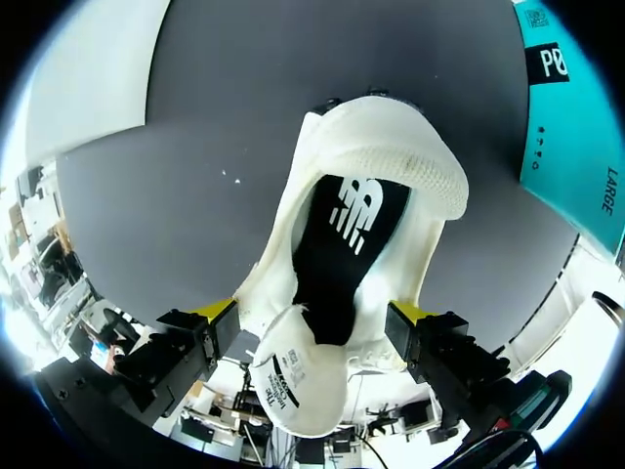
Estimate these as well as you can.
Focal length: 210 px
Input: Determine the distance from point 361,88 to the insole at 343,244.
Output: About 11.9 cm
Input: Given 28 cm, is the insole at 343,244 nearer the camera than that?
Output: Yep
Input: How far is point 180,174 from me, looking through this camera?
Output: About 16.3 cm
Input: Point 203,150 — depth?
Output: About 15.3 cm
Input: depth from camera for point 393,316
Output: About 9.5 cm
